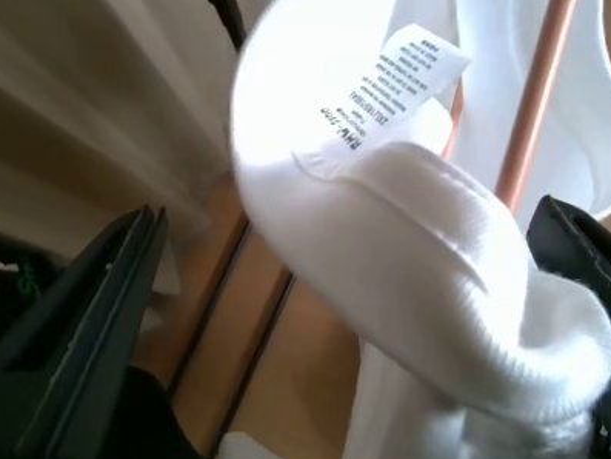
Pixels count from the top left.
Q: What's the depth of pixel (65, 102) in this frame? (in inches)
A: roughly 28.4 in
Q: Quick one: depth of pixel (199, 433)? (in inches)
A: roughly 48.9 in
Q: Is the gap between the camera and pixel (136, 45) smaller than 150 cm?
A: yes
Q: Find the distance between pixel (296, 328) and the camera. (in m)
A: roughly 1.271 m
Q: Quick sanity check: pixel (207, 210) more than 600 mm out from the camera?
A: yes
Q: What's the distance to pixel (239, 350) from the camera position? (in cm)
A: roughly 127.3 cm
